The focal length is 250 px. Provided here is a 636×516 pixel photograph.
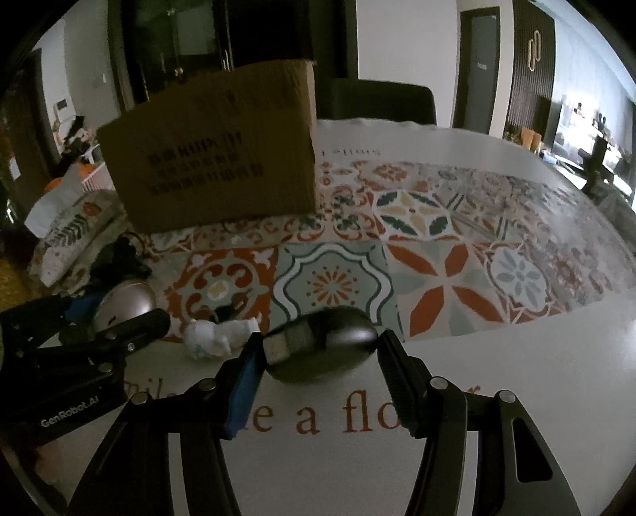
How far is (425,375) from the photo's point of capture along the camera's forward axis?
0.08 metres

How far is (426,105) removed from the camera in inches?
23.82

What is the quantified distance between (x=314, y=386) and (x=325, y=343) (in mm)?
54

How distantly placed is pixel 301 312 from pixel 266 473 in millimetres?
109

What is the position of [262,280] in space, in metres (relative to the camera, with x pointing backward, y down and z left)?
(-0.190, 0.006, 0.047)

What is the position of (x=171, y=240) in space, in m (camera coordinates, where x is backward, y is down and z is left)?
(-0.235, -0.037, 0.167)

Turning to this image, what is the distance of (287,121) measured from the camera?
0.17 m

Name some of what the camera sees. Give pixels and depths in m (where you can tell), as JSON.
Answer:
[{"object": "dark chair", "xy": [382, 103], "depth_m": 0.630}, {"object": "patterned tablecloth", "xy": [457, 246], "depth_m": 0.205}, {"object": "black round cable reel", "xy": [322, 345]}]

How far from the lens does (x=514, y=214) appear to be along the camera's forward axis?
0.798ft

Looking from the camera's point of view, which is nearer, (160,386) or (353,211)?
(160,386)

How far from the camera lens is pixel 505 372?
12.3 centimetres

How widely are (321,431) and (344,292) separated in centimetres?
9.8

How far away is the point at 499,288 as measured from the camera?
17.0 cm

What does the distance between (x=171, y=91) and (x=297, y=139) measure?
0.12m

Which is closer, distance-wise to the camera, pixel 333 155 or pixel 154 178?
pixel 154 178

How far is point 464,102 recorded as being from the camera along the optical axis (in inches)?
92.39

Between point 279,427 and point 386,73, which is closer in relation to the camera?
point 279,427

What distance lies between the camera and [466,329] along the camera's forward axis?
149 millimetres
